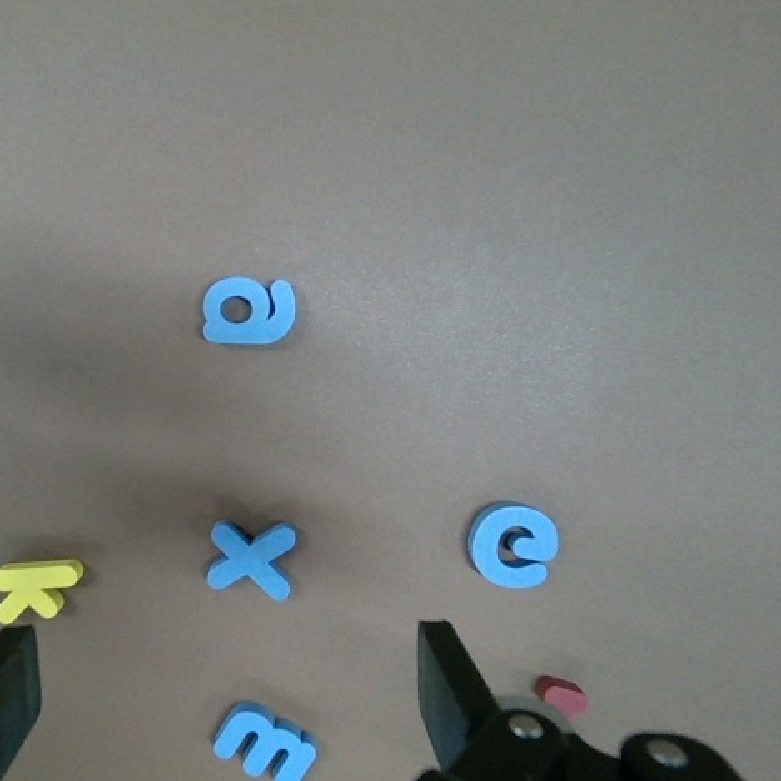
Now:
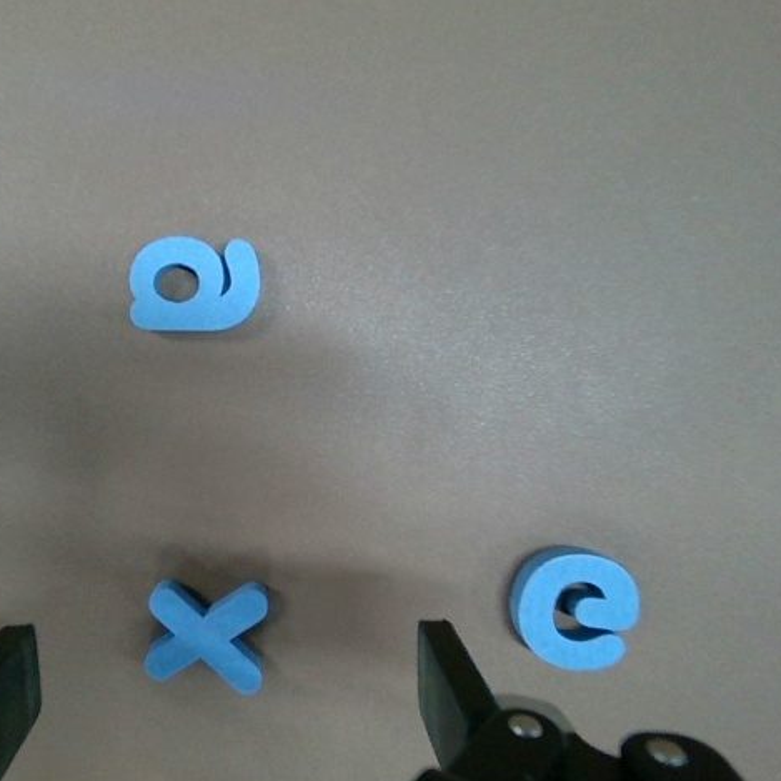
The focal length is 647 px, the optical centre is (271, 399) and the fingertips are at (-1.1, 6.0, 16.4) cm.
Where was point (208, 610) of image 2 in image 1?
[253, 541]
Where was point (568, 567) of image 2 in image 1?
[509, 515]
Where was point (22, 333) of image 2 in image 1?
[122, 343]
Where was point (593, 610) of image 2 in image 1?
[526, 546]
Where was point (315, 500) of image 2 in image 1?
[331, 465]
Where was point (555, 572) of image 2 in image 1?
[499, 519]
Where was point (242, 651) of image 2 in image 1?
[276, 570]
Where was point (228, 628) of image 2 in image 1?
[267, 554]
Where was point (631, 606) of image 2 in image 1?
[553, 544]
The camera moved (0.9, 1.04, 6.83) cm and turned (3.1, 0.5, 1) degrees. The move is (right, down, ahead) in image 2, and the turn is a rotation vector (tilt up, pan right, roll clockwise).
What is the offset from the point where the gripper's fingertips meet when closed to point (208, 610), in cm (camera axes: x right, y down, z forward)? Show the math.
Same point in image 1: (253, 541)
Lens distortion: small
Corrected for the turn = (253, 541) rotated by (-3.1, -0.5, -1) degrees = (250, 579)
Disparity in x = 250 - 208 = 42 px
Pixels from centre = 250 - 271 = -21 px
Depth = (focal length × move right - pixels from centre × move ahead) / disparity = (647 × 0.9 - (-21) × 6.83) / 42 = (582.3 - (-143.43)) / 42 = 725.73 / 42 = 17.3 cm
Right of the camera = (x - centre x) × depth / focal length = (208 - 271) × 17.3 / 647 = -1.7 cm
Down from the camera = (y - centre y) × depth / focal length = (610 - 399) × 17.3 / 647 = 5.6 cm
From the fingertips = (right, down, depth) - fingertips = (-1.7, 5.6, 17.3) - (-1.1, 6.0, 16.4) = (-0.6, -0.4, 0.9) cm
Would the fingertips close on that exact spot? maybe
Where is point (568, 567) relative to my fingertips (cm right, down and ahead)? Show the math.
Same point in image 1: (509, 515)
Lens distortion: small
Corrected for the turn = (509, 515) rotated by (-3.1, -0.5, -1) degrees = (508, 547)
Disparity in x = 508 - 568 = -60 px
Pixels from centre = 508 - 271 = 237 px
Depth = (focal length × move right - pixels from centre × move ahead) / disparity = (647 × 0.9 - 237 × 6.83) / (-60) = (582.3 - 1618.71) / (-60) = -1036.41 / (-60) = 17.3 cm
Right of the camera = (x - centre x) × depth / focal length = (568 - 271) × 17.3 / 647 = 7.9 cm
Down from the camera = (y - centre y) × depth / focal length = (567 - 399) × 17.3 / 647 = 4.5 cm
From the fingertips = (right, down, depth) - fingertips = (7.9, 4.5, 17.3) - (-1.1, 6.0, 16.4) = (9.0, -1.5, 0.9) cm
Would the fingertips close on that exact spot? no
